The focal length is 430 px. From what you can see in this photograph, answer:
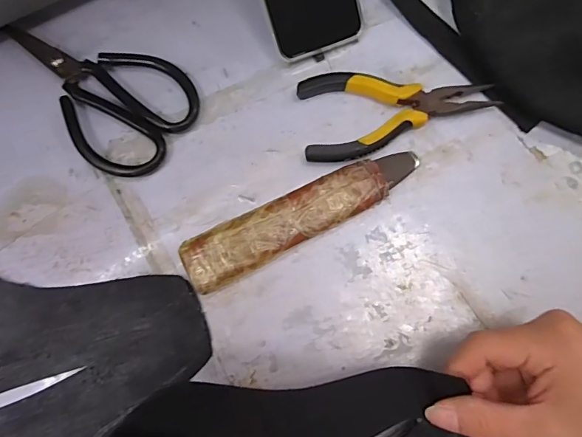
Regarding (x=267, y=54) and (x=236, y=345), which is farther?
(x=267, y=54)

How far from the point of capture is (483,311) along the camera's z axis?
0.32 m

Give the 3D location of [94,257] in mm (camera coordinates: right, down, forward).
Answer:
(-148, 29, 323)

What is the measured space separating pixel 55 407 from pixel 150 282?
104 millimetres

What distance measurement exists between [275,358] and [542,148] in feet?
0.87

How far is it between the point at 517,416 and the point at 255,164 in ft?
0.79

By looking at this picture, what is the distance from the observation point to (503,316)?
314 millimetres

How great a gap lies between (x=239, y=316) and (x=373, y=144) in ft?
0.54

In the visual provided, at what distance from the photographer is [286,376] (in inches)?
11.97

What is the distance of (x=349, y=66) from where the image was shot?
1.177 feet

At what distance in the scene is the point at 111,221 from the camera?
32.7cm

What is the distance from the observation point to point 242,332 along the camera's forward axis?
1.022 feet

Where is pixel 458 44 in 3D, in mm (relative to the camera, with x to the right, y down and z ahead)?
(140, -145, 357)

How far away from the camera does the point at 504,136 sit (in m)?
0.34

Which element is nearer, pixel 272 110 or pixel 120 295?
pixel 120 295

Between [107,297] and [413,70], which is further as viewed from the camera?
[413,70]

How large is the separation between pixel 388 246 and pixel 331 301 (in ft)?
0.20

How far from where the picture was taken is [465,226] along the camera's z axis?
1.080ft

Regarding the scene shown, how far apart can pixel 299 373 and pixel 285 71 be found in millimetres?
241

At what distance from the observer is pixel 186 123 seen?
34.6 cm

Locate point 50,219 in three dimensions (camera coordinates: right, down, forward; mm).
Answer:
(-184, 1, 328)
